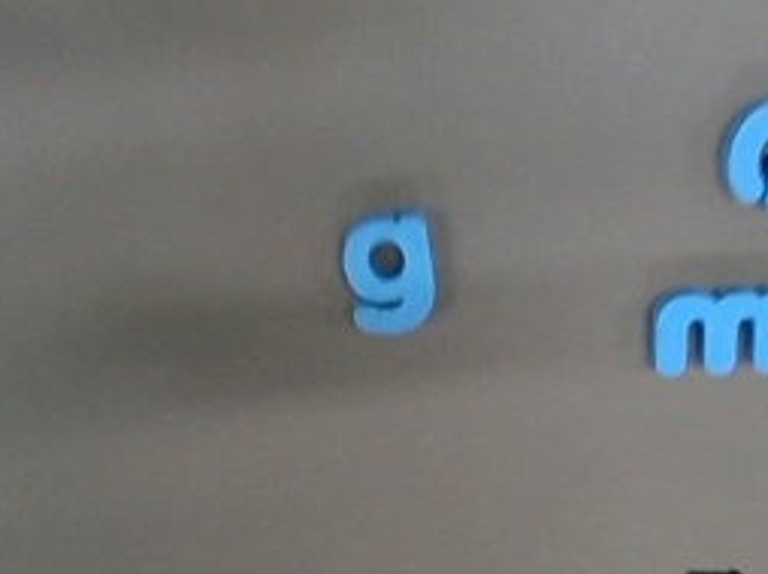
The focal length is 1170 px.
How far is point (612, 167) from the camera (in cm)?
31.3
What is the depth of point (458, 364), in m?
0.330
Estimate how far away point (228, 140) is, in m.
0.312
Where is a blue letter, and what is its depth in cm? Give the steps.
Pixel: (391, 255)
Opposite edges: (381, 217), (398, 334)
Size in pixels = √((398 − 381)² + (334 − 217)²) = 118 px
True size ≈ 3.3 cm
Distance = focal length × true size ÷ size in pixels = 1170 × 3.3 ÷ 118 = 32.7 cm
